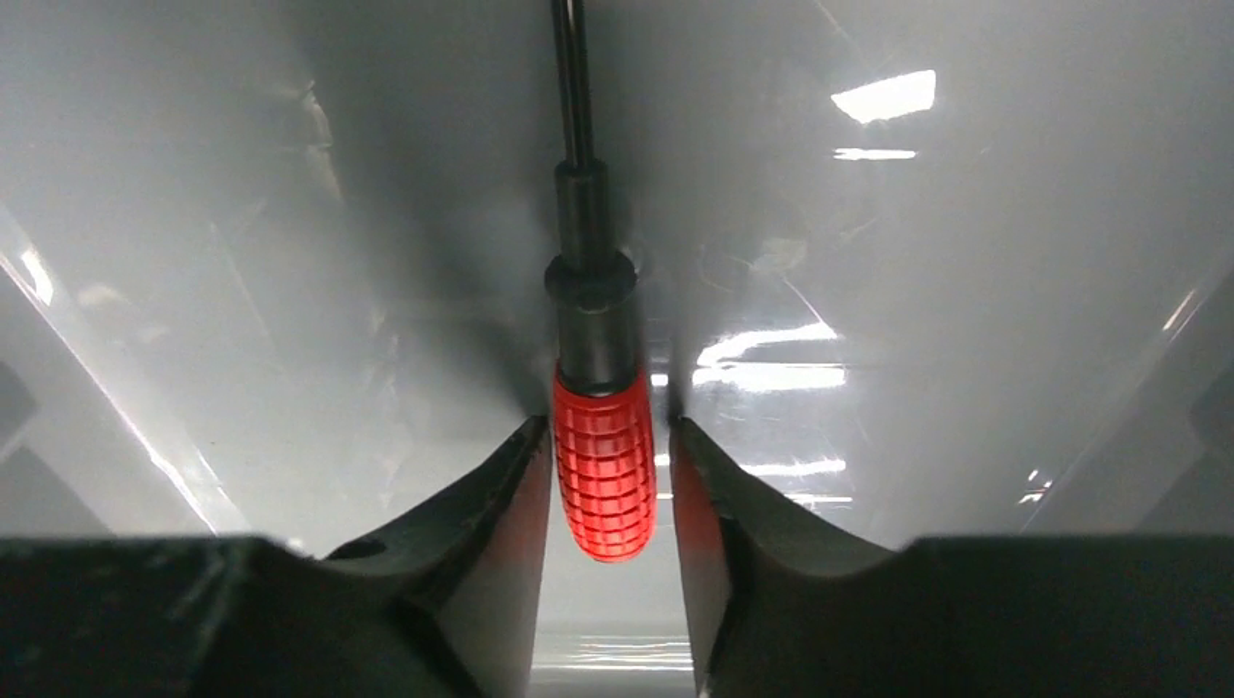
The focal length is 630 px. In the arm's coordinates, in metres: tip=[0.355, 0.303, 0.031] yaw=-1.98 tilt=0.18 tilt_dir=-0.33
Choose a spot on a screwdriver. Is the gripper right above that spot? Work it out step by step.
Screwdriver: pixel (594, 313)
Spot straight below the gripper: (612, 429)
Error right in the picture ≈ -0.003 m
Error up in the picture ≈ 0.042 m
Picture right, in the arm's axes = (cos(yaw), sin(yaw)) = (cos(-1.98), sin(-1.98)) = (-0.398, -0.917)
Picture up, in the arm's axes = (-sin(yaw), cos(yaw)) = (0.917, -0.398)
Move = error right · picture right + error up · picture up = -0.003 · (-0.398, -0.917) + 0.042 · (0.917, -0.398) = (0.040, -0.014) m
Target = tip + move = (0.355, 0.303) + (0.040, -0.014) = (0.395, 0.289) m
Distance to move = √(0.040² + (-0.014)²) = 0.042 m
Lined up (within 0.02 m)? 0.042 ≥ 0.02, so no
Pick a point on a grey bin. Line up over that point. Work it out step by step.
Grey bin: pixel (932, 247)
Spot straight below the gripper: (612, 429)
Error right in the picture ≈ 0.062 m
Error up in the picture ≈ 0.048 m
Picture right, in the arm's axes = (cos(yaw), sin(yaw)) = (cos(-1.98), sin(-1.98)) = (-0.398, -0.917)
Picture up, in the arm's axes = (-sin(yaw), cos(yaw)) = (0.917, -0.398)
Move = error right · picture right + error up · picture up = 0.062 · (-0.398, -0.917) + 0.048 · (0.917, -0.398) = (0.019, -0.076) m
Target = tip + move = (0.355, 0.303) + (0.019, -0.076) = (0.374, 0.227) m
Distance to move = √(0.019² + (-0.076)²) = 0.078 m
Lined up already (within 0.02 m)? 0.078 ≥ 0.02, so no
